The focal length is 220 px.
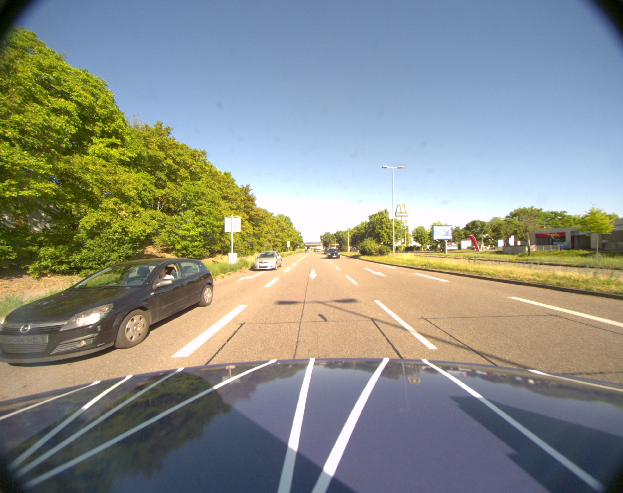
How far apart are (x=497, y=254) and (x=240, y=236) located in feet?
127

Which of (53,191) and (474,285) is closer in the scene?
(53,191)

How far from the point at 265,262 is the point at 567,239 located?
5833cm

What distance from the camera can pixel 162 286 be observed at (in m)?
5.14

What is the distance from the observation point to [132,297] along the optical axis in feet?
13.1

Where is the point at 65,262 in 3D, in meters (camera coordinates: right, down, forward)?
(-10.01, 0.57, 8.85)

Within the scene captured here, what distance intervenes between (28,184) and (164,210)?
1632 cm

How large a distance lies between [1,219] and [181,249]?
37.3 ft

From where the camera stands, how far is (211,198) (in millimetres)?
18836

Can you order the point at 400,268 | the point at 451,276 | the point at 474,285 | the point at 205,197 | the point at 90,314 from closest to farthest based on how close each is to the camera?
1. the point at 90,314
2. the point at 474,285
3. the point at 451,276
4. the point at 400,268
5. the point at 205,197

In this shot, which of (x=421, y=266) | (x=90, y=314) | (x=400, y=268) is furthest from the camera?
(x=400, y=268)

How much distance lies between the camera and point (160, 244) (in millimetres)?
16656

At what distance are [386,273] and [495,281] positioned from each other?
5267mm

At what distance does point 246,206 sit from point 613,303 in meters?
36.4

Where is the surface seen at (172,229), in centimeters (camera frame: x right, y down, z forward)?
(-1105, -150, 1723)

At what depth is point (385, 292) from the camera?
315 inches

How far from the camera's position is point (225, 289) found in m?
9.74

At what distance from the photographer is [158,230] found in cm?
1311

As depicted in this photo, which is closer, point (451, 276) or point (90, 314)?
point (90, 314)

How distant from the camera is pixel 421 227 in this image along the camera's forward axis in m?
67.9

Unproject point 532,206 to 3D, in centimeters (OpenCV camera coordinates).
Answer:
(5634, -1090, 5623)

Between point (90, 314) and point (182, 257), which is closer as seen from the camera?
point (90, 314)

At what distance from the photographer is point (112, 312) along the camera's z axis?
3521 millimetres
